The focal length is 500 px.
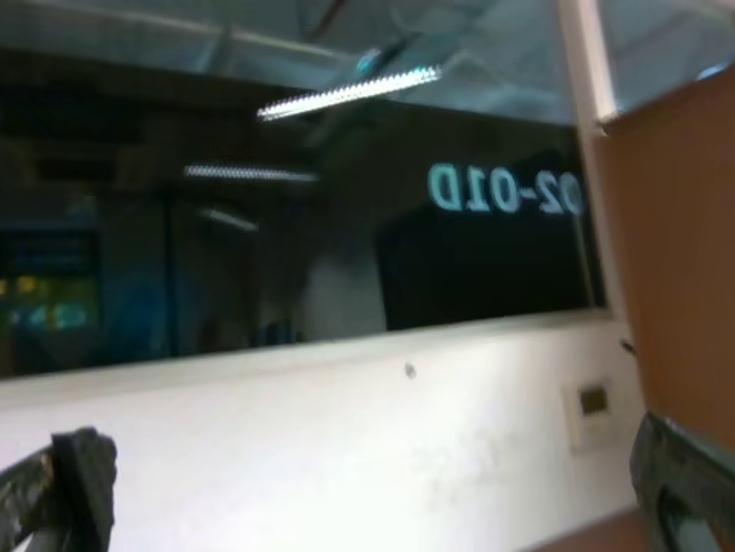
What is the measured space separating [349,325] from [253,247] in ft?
0.65

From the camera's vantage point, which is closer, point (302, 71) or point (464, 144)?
point (302, 71)

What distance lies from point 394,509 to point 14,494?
0.76 m

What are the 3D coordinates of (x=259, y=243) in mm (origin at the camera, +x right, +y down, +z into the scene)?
(-165, -50, 759)

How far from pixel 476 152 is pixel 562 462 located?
2.005 feet

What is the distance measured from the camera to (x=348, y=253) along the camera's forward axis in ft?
2.72

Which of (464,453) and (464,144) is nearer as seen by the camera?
(464,453)

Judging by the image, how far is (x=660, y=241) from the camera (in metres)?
0.89

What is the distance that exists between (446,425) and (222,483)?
36.2 cm

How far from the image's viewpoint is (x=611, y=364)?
39.89 inches

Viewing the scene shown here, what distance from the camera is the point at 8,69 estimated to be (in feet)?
2.08

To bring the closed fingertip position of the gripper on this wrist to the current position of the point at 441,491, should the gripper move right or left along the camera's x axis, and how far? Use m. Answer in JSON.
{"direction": "right", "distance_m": 0.122}

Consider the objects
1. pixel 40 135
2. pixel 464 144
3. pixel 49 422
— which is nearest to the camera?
pixel 49 422

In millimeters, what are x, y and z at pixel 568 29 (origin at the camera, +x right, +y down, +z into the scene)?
(423, -516, 1046)

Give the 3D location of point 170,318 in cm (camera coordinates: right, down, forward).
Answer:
(-27.0, 5.8, 67.5)

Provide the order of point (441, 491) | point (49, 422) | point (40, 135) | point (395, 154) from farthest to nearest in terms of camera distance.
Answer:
point (395, 154)
point (441, 491)
point (40, 135)
point (49, 422)

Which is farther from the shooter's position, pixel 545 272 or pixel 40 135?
pixel 545 272

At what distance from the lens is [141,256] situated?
2.205ft

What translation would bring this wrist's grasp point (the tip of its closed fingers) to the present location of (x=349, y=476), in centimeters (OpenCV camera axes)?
(-2.3, 25.8, 62.9)

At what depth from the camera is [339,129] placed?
0.86 meters

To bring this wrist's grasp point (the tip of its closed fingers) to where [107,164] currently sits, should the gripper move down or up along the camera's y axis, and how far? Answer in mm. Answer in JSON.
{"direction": "up", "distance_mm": 187}

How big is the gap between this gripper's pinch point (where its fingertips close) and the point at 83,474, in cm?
4.7

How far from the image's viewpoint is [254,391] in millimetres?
674

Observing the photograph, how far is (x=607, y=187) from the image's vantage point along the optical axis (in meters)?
0.97

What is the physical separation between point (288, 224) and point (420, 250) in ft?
0.82

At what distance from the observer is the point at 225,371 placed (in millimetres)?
663

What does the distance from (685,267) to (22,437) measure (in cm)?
100.1
